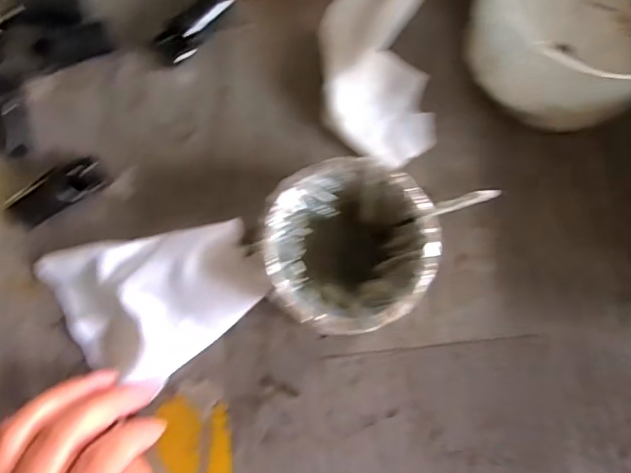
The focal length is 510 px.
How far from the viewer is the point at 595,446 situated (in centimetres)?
27.4

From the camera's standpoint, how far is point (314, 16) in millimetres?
316

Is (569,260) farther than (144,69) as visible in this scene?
No

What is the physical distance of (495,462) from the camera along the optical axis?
0.276 meters

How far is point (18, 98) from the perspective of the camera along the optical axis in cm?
30.5

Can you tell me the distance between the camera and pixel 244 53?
1.031 ft

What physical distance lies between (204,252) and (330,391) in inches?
4.11

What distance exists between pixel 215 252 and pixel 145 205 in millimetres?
60

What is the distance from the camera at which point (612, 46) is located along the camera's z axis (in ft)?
0.952

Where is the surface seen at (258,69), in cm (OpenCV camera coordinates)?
(-3.5, -10.5, 31.3)

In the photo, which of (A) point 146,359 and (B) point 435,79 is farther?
(B) point 435,79

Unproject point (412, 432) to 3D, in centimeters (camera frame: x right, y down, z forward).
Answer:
(5.3, 10.6, 27.9)

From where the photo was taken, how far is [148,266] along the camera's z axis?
0.908 feet

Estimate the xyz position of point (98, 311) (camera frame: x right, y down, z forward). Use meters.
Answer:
(-0.121, 0.041, 0.291)

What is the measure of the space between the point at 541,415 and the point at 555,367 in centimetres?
2.7

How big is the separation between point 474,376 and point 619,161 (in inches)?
6.15

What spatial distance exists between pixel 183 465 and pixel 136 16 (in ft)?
0.894

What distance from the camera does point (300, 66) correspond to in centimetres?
31.2

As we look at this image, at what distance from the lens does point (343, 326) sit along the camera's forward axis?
0.800ft

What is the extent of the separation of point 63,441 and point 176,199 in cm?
13.8
